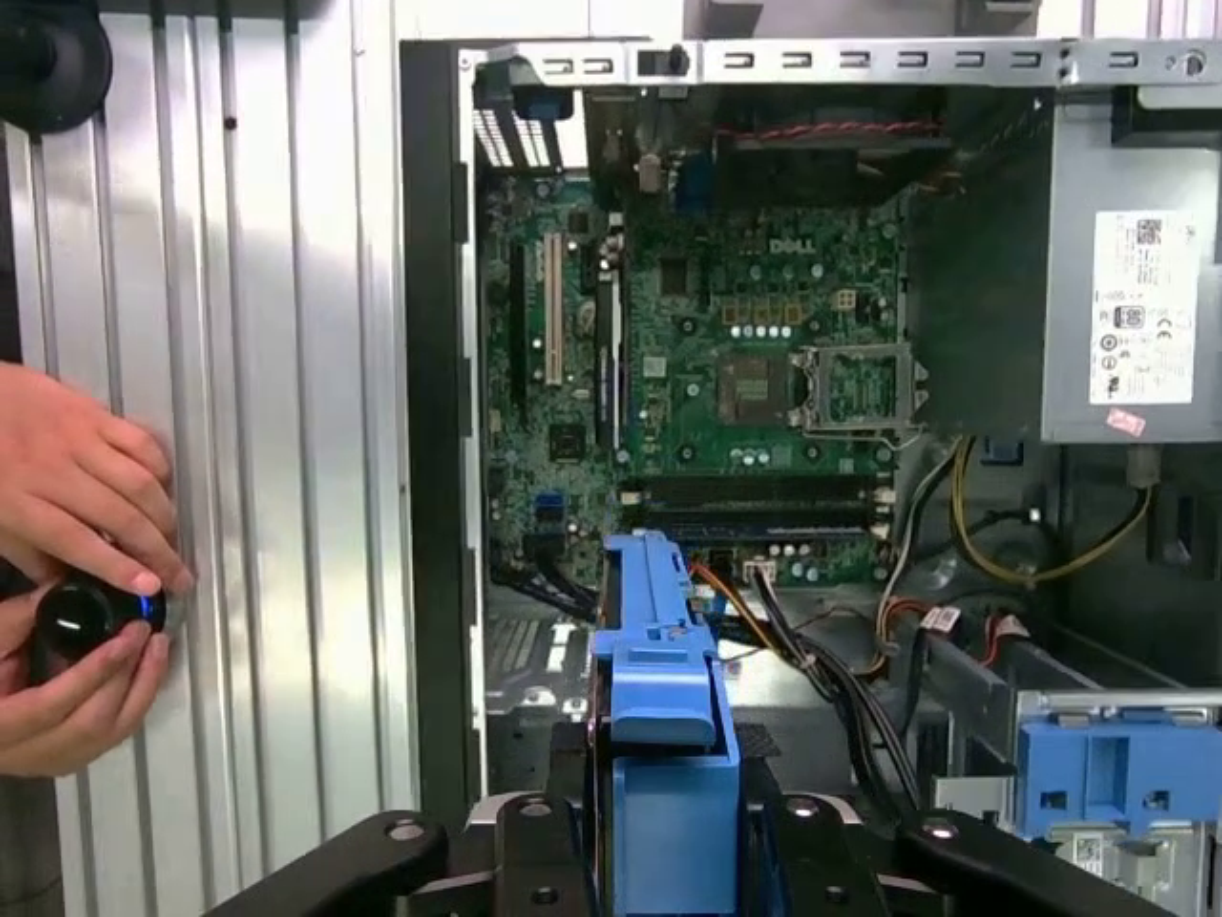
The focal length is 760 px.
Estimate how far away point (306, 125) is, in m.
0.46
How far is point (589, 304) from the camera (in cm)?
43.8
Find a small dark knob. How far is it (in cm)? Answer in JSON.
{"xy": [83, 612], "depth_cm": 42.8}
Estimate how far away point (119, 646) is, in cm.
42.7
